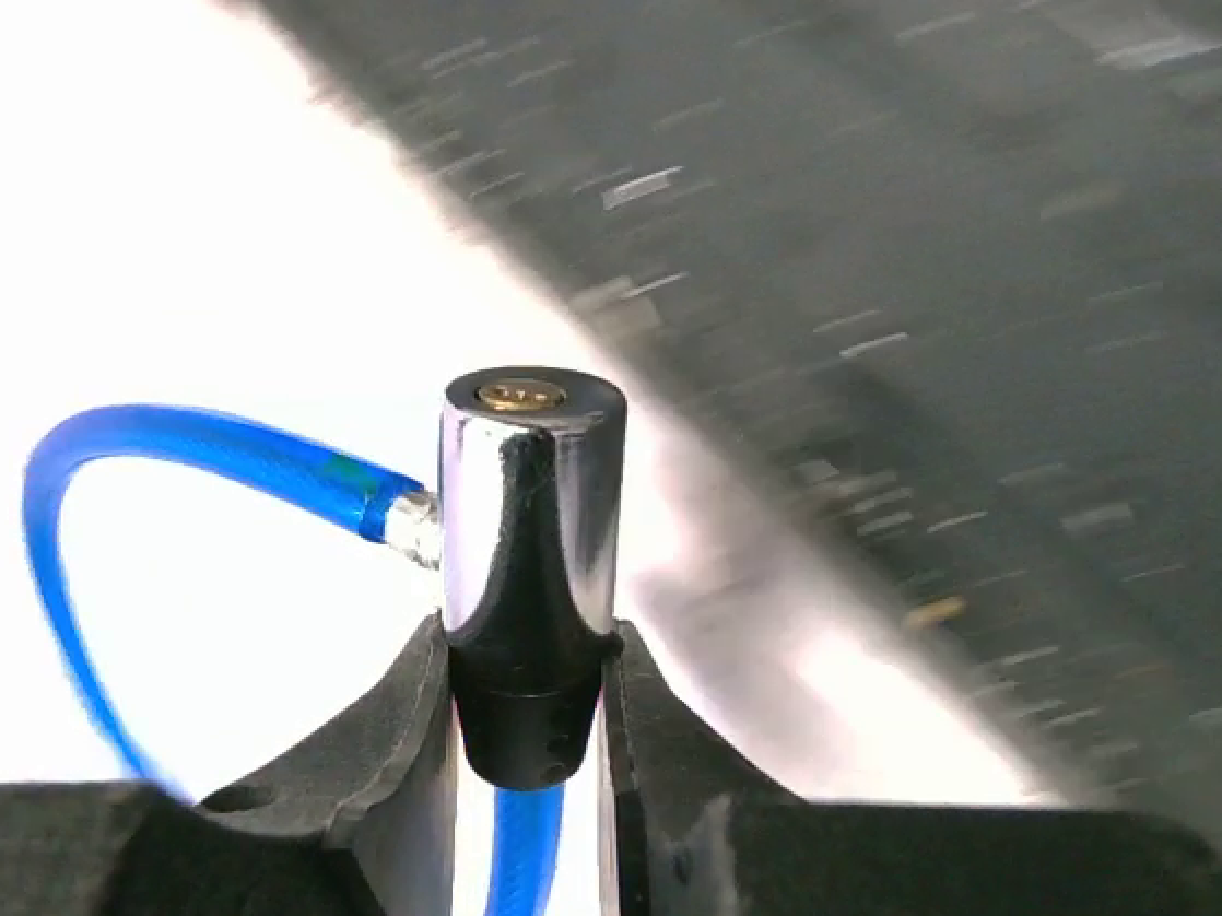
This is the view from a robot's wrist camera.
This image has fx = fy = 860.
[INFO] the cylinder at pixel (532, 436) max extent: 6.4cm
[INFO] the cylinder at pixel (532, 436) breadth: 2.3cm
